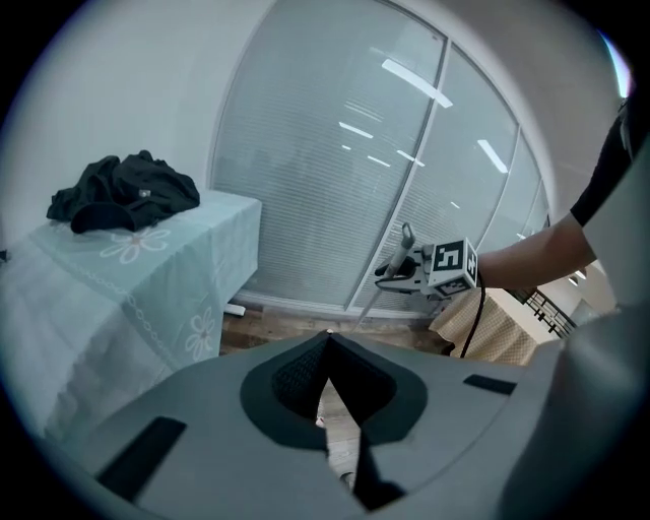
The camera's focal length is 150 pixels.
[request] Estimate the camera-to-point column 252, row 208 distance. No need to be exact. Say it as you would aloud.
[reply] Sixty-four centimetres.
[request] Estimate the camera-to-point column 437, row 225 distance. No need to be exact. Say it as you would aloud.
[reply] Ninety-nine centimetres.
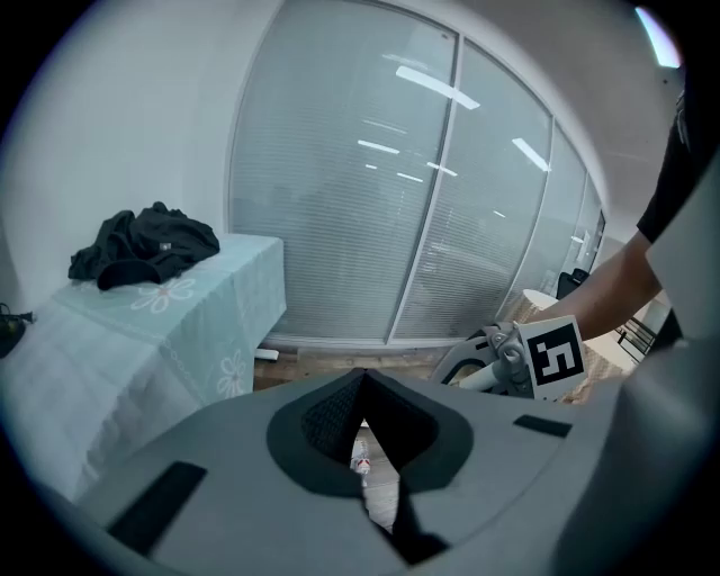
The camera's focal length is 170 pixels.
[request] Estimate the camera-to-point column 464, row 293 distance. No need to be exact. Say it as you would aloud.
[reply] One hundred twenty-two centimetres.
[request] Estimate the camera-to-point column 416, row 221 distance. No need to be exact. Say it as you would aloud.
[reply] Ninety-one centimetres.
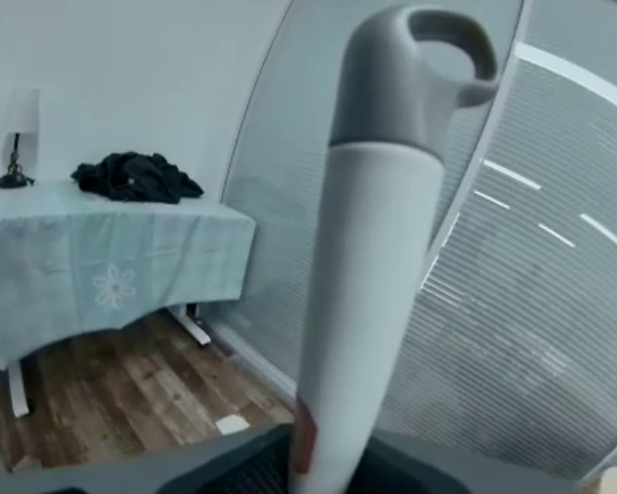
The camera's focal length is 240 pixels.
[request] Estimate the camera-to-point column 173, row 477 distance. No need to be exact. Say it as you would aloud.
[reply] Four centimetres.
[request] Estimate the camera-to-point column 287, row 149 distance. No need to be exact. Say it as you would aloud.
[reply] One hundred nine centimetres.
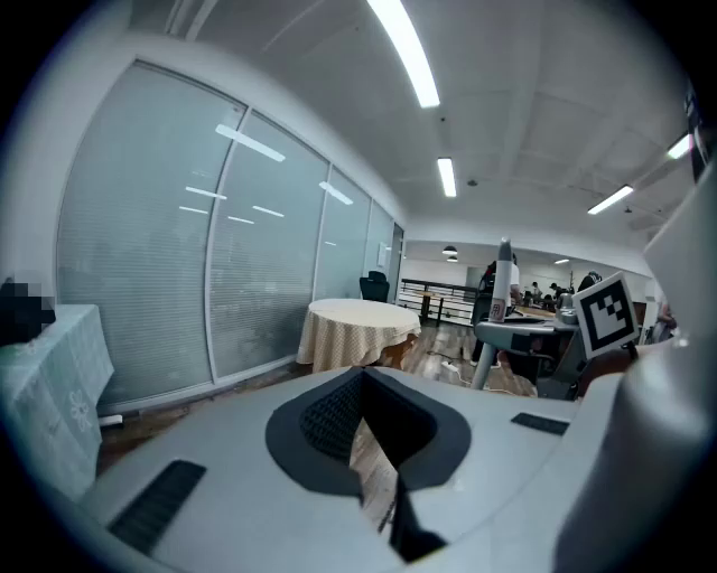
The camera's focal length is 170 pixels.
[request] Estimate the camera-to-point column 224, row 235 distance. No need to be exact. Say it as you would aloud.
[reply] One hundred four centimetres.
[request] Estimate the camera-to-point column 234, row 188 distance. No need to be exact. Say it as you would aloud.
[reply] One hundred two centimetres.
